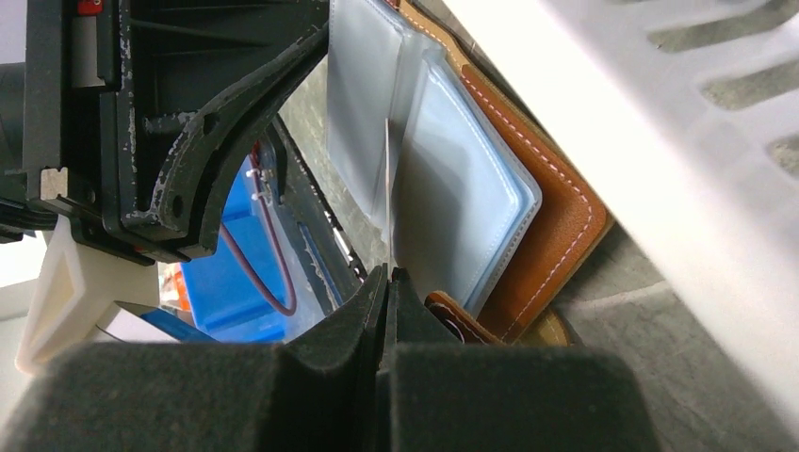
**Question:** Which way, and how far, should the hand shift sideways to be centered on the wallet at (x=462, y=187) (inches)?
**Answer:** 0.9 right

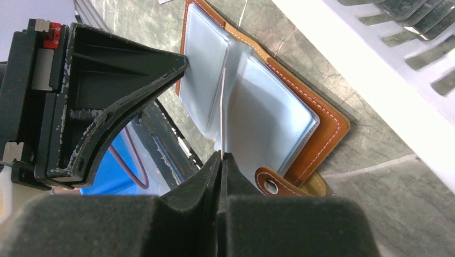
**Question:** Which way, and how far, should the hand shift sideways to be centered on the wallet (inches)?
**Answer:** 1.4 right

